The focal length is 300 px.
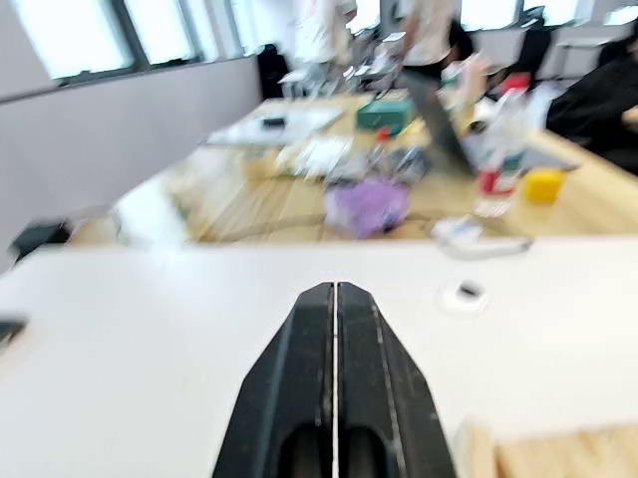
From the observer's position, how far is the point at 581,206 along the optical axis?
56.2cm

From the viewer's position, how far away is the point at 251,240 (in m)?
0.563

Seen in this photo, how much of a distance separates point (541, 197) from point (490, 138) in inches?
6.93

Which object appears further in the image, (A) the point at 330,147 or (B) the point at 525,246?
(A) the point at 330,147

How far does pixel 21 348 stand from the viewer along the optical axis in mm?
373

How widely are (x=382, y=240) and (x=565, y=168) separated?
507 mm

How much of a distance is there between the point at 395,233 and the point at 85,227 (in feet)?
2.112

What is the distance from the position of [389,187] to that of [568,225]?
30.9 centimetres

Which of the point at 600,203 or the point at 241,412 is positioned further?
the point at 600,203

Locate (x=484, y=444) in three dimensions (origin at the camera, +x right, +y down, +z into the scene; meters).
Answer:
(0.121, 0.142, 0.237)

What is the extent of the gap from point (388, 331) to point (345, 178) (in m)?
0.658

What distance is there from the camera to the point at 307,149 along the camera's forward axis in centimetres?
86.9

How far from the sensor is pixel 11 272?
20.15 inches

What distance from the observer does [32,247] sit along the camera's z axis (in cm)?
56.8

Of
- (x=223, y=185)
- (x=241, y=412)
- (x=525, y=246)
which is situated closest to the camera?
(x=241, y=412)

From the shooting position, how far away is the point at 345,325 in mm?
73

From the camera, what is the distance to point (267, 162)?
33.85 inches

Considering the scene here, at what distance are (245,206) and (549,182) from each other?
616 mm

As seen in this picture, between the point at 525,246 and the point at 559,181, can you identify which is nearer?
the point at 525,246

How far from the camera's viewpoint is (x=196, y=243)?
565mm

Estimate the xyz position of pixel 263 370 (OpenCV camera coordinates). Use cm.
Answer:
(-1.4, 2.3, 6.5)

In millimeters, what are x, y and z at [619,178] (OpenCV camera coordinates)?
(620, -182, 641)

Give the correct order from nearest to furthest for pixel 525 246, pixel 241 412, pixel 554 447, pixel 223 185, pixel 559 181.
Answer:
pixel 241 412
pixel 554 447
pixel 525 246
pixel 559 181
pixel 223 185
